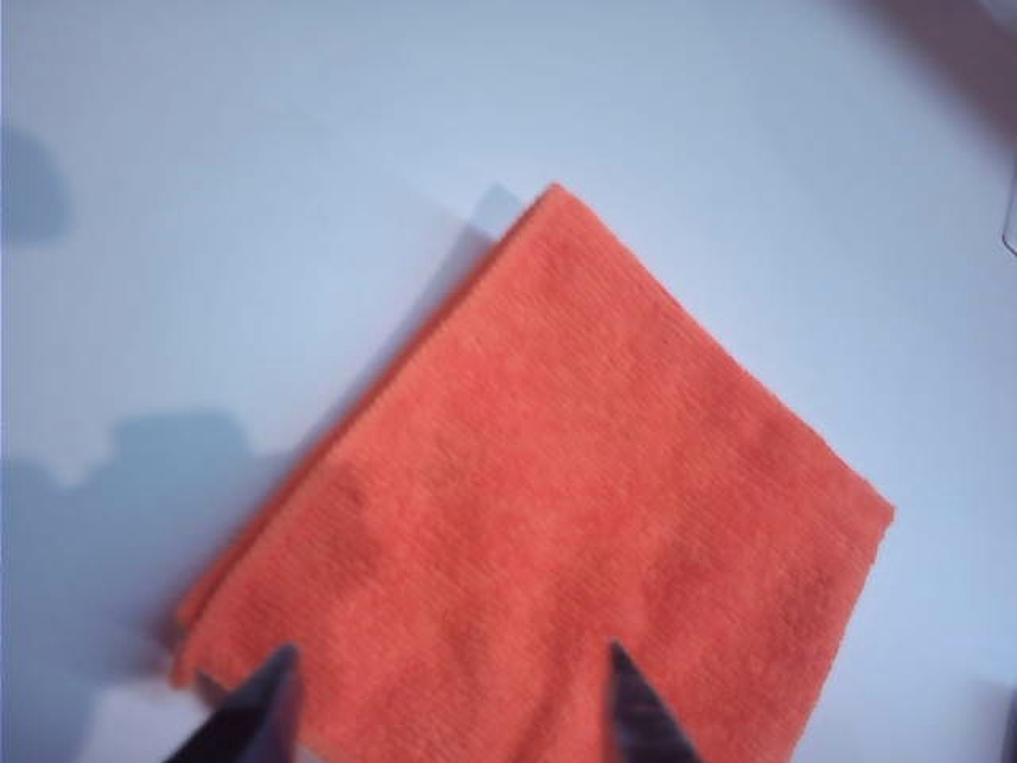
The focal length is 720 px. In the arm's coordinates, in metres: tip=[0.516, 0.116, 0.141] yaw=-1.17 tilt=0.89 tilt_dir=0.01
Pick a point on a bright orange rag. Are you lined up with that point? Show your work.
Bright orange rag: at (563, 480)
Going straight down, the gripper lands at: (324, 639)
Gap right in the picture ≈ 0.060 m
Gap up in the picture ≈ 0.042 m
Picture right, in the arm's axes = (cos(yaw), sin(yaw)) = (cos(-1.17), sin(-1.17)) = (0.390, -0.921)
Picture up, in the arm's axes = (-sin(yaw), cos(yaw)) = (0.921, 0.390)
Move = gap right × picture right + gap up × picture up = 0.060 × (0.390, -0.921) + 0.042 × (0.921, 0.390) = (0.062, -0.039) m
Goal = tip + move = (0.516, 0.116) + (0.062, -0.039) = (0.578, 0.077) m
Length of the move = √(0.062² + (-0.039)²) = 0.073 m
Lined up (within 0.02 m)? 0.073 ≥ 0.02, so no
